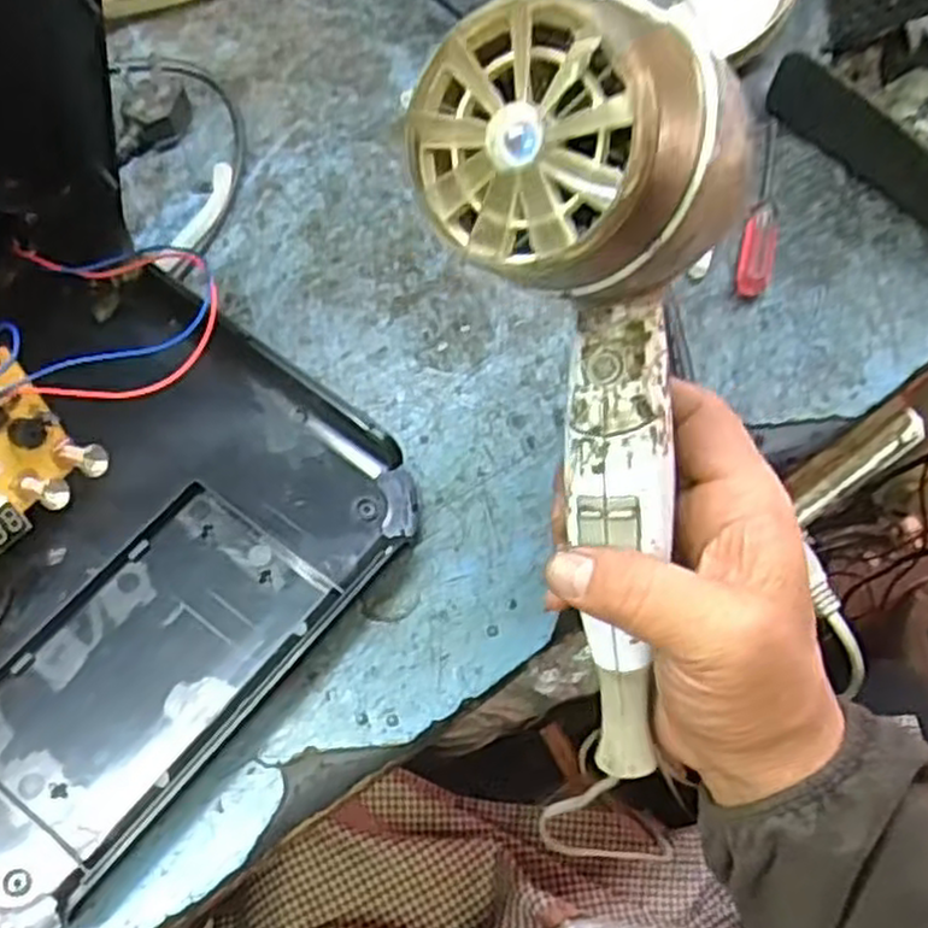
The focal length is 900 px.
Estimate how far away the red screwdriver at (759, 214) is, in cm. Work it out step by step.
Edges: (774, 122), (749, 303)
True span across the line of sight: about 9.4 cm
Span in pixels = sqrt((774 - 749)^2 + (303 - 122)^2) = 183 px
Distance from the camera = focal length * true span / span in pixels = 900 * 9.4 / 183 = 46.2 cm
